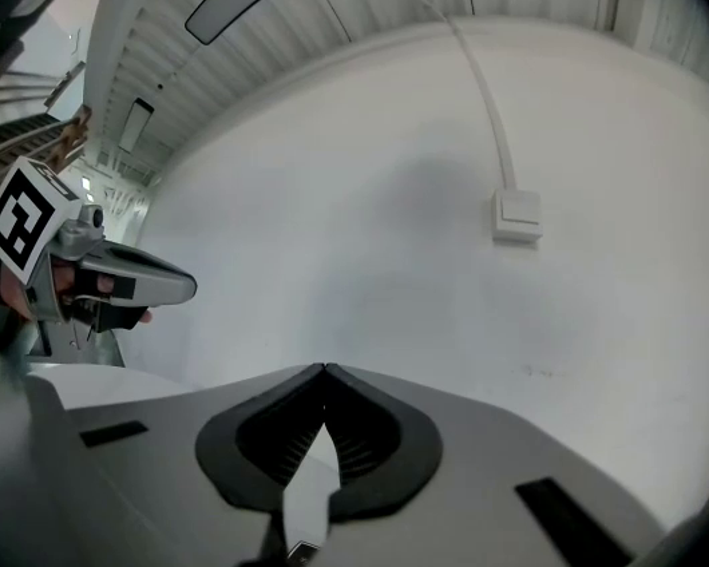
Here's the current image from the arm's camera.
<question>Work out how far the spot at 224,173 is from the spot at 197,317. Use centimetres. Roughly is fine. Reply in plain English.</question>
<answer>A string stretched from the spot at 224,173 to the spot at 197,317 would measure 71 centimetres.</answer>
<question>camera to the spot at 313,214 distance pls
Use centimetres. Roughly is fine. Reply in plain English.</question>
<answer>The spot at 313,214 lies at roughly 51 centimetres from the camera.</answer>
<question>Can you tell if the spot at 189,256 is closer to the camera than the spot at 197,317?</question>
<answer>No.</answer>
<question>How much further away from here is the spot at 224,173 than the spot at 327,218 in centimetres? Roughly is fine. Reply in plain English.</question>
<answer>Subtracting the depth of the spot at 327,218 from that of the spot at 224,173 gives 31 centimetres.</answer>
